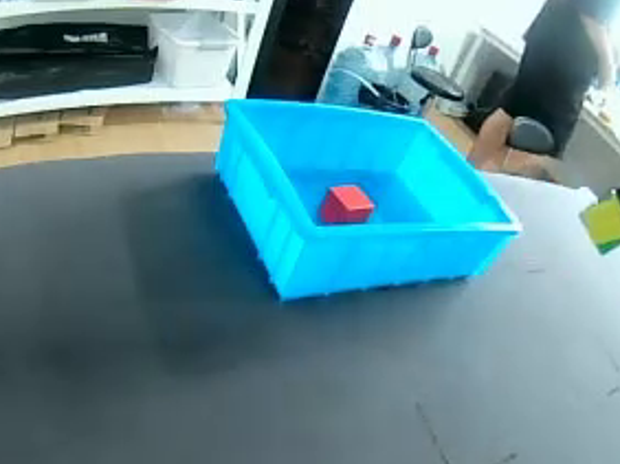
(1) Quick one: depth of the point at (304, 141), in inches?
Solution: roughly 16.9 in
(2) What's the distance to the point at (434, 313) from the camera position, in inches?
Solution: roughly 14.5 in
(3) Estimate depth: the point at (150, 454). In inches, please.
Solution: roughly 8.4 in
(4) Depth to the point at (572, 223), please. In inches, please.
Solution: roughly 25.8 in
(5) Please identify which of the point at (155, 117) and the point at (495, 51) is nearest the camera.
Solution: the point at (155, 117)
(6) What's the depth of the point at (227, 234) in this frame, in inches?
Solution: roughly 14.1 in
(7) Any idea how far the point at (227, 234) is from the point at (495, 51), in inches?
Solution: roughly 110.8 in
